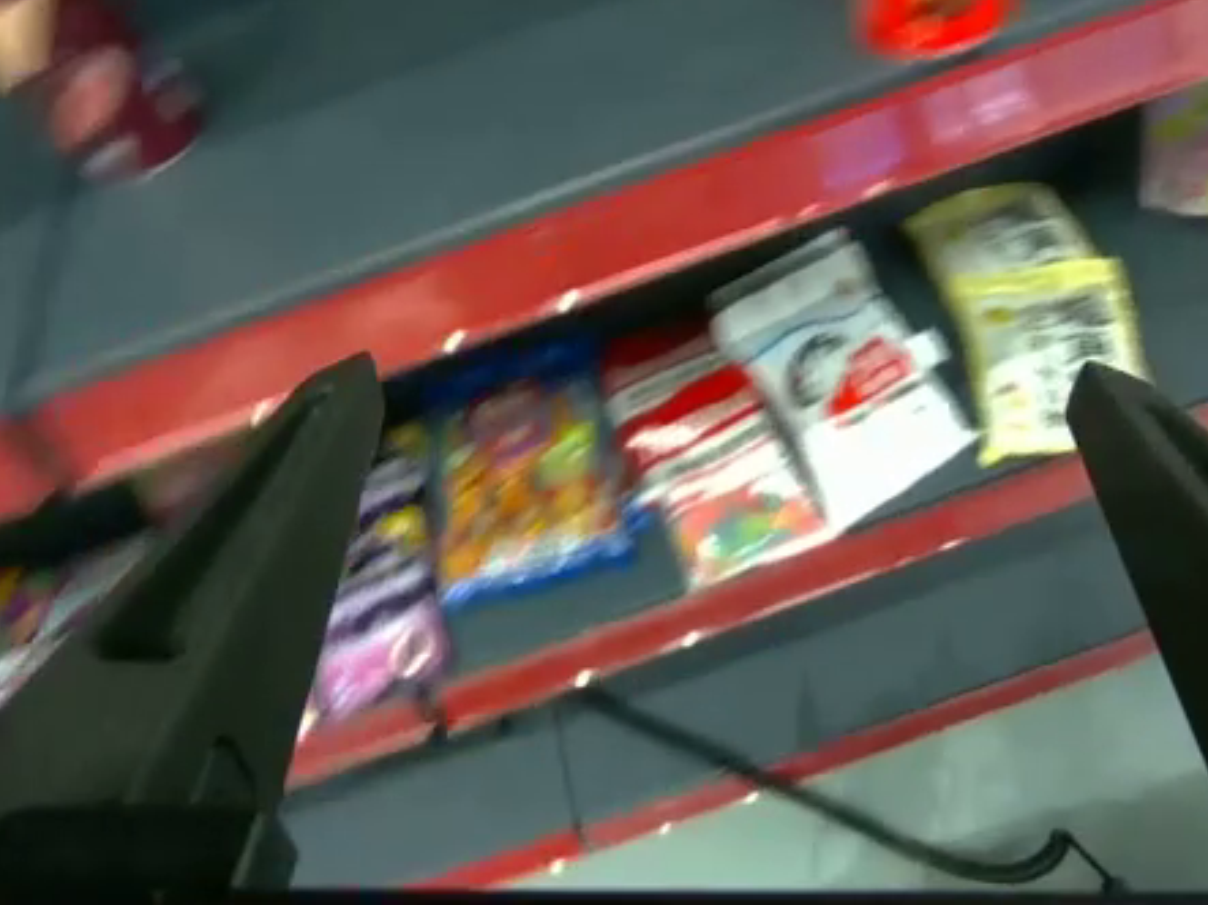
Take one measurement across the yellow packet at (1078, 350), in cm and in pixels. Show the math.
Physical size ~ 13.6 cm
Endpoints: (973, 372), (1139, 338)
Size in the image = sqrt((1139 - 973)**2 + (372 - 338)**2) = 169 px
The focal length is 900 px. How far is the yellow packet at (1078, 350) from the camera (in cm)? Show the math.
Depth = focal length * physical size / size in the image = 900 * 13.6 / 169 = 72.4 cm
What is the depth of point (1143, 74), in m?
0.396
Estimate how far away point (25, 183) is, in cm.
51.2
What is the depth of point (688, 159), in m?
0.385
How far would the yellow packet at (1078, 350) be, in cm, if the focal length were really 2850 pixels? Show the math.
Depth = focal length * physical size / size in the image = 2850 * 13.6 / 169 = 229.3 cm
